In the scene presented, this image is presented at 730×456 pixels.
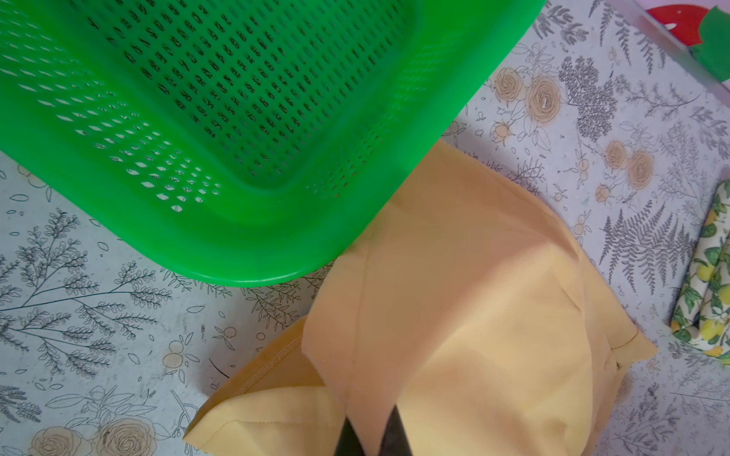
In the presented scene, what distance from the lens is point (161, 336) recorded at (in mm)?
213

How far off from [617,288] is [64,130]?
44.8 cm

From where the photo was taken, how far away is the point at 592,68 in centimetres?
27.5

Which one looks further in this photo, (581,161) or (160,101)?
(581,161)

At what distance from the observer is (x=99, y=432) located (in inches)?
8.25

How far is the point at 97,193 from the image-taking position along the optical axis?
114 millimetres

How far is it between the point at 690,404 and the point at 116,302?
637 mm

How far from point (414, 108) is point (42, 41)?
0.630 ft

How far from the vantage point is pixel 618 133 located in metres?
0.290

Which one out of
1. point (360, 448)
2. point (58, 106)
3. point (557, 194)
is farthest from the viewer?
point (557, 194)

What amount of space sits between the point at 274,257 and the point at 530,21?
173 mm

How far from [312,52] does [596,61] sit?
26.7 cm

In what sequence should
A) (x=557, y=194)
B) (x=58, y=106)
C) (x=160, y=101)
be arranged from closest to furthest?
1. (x=58, y=106)
2. (x=160, y=101)
3. (x=557, y=194)

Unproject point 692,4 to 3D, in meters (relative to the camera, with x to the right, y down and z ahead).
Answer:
(0.310, -0.198, 0.272)

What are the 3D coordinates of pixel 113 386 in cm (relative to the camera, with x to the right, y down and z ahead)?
(-17.4, 10.3, 20.9)

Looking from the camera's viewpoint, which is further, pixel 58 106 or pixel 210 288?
pixel 210 288

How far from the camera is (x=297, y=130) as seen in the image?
0.709 feet

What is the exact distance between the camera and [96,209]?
115mm

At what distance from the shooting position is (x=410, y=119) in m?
0.149

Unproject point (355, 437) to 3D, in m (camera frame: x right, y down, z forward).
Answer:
(-0.002, 0.048, 0.071)

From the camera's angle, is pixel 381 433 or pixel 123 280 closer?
pixel 381 433

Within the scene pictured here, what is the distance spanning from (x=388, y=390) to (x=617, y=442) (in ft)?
1.436

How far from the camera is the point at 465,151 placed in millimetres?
252
